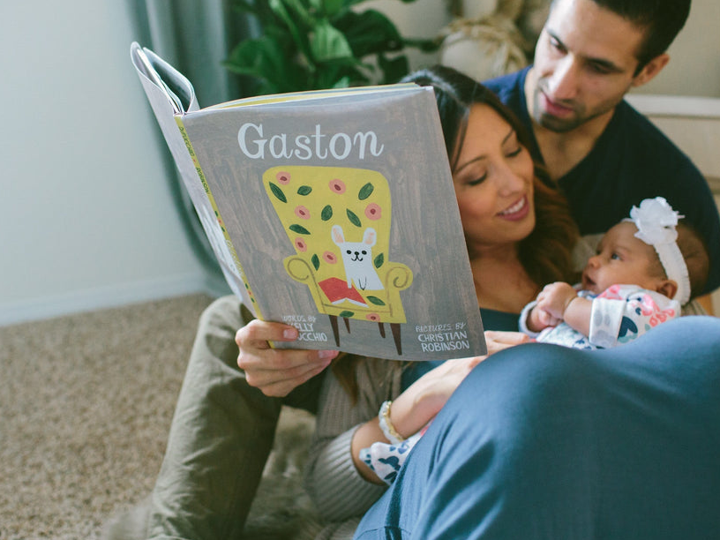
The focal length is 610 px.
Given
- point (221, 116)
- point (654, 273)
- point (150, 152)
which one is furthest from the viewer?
point (150, 152)

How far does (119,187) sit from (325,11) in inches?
31.8

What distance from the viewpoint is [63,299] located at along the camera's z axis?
1.83m

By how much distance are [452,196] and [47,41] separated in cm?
154

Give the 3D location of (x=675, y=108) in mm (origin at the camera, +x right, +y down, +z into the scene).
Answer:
(691, -353, 1336)

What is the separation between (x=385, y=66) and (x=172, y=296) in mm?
972

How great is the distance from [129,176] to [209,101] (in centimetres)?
34

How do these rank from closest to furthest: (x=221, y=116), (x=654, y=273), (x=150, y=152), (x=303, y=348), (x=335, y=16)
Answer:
(x=221, y=116) → (x=303, y=348) → (x=654, y=273) → (x=335, y=16) → (x=150, y=152)

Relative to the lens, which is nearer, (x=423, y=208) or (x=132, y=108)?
(x=423, y=208)

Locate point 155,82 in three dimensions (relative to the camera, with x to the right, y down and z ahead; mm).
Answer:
(-203, -186, 603)

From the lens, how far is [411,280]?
59 centimetres

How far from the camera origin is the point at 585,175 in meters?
1.10

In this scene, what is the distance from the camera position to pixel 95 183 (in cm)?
178

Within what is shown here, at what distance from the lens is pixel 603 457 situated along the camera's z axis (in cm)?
48

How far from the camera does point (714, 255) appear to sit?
3.42 feet

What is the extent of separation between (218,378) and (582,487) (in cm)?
58

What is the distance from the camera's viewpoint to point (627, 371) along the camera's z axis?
53cm

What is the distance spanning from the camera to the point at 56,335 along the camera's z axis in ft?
5.60

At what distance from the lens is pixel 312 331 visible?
0.68 m

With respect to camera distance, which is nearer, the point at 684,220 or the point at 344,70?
the point at 684,220

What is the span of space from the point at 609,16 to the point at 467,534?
2.73ft

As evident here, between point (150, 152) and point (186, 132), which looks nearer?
point (186, 132)

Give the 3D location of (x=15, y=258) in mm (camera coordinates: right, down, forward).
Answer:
(-997, -32, 1756)
